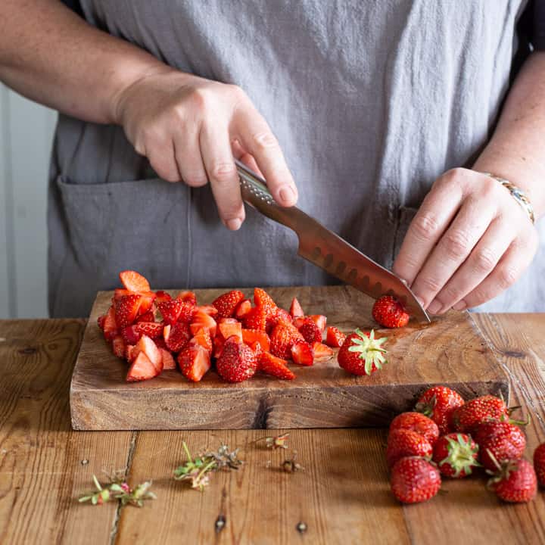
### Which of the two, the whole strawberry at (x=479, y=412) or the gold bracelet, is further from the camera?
gold bracelet

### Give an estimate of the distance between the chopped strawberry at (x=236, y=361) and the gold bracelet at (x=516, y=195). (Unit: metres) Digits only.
0.300

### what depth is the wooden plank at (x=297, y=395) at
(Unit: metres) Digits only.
0.989

